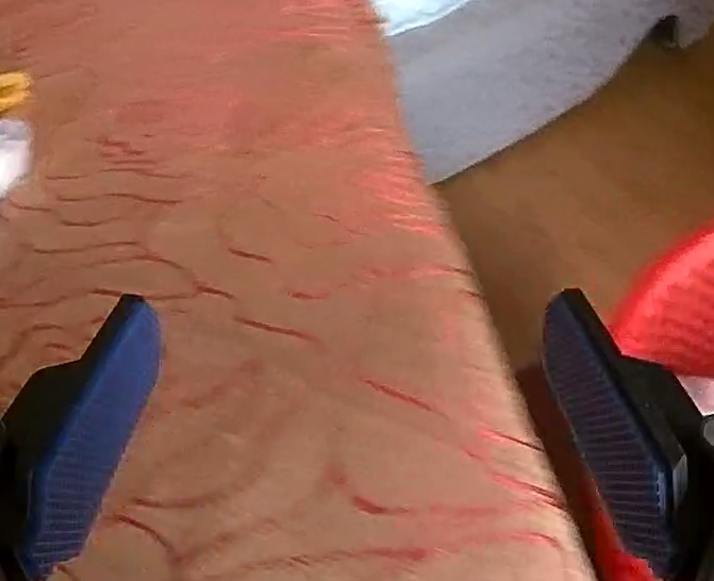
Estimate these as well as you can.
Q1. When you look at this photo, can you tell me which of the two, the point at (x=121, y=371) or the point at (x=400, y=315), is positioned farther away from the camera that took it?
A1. The point at (x=400, y=315).

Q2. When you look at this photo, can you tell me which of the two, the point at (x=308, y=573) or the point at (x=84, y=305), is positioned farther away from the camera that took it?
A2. The point at (x=84, y=305).

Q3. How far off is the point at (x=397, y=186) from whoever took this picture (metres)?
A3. 0.251 m.

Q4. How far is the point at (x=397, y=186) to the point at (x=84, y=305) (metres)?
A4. 0.129 m.

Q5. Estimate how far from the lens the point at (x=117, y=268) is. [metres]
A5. 0.242 m.

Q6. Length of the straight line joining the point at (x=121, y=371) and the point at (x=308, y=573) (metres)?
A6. 0.099 m.

